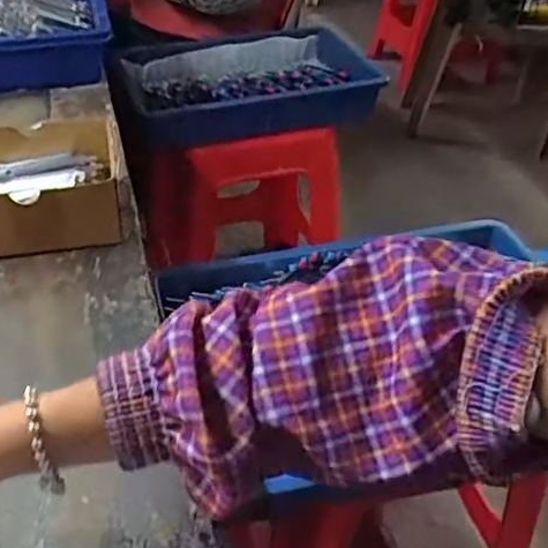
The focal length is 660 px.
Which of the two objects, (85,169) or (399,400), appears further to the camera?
(85,169)

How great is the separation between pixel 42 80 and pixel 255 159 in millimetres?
364

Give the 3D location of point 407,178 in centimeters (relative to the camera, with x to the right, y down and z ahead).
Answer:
(32.0, -23.0, 163.5)

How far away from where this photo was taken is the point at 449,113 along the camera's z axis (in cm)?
205.3

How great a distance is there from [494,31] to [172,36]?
0.80 meters

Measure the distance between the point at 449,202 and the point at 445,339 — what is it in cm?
147.4

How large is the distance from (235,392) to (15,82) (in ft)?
2.24

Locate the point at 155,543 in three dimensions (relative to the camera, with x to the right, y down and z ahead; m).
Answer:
(-0.072, 0.162, 0.391)

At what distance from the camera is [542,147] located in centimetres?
227.8

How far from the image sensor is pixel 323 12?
2634mm

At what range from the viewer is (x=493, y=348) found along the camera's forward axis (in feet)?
0.89

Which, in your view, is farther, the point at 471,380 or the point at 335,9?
the point at 335,9

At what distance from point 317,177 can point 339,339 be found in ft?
2.72

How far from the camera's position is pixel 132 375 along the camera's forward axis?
0.30 metres

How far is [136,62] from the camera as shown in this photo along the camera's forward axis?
1.18 metres

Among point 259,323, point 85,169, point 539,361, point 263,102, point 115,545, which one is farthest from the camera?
point 263,102

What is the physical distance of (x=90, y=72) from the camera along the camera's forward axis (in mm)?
822

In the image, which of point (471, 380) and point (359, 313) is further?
point (359, 313)

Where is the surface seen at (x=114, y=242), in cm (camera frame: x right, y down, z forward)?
(-14.7, -2.9, 60.2)

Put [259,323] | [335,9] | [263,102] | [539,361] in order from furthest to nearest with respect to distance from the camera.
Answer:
[335,9] → [263,102] → [259,323] → [539,361]

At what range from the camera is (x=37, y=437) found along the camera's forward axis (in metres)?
0.29

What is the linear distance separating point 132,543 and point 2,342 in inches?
7.84

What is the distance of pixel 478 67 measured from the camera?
2.16 metres
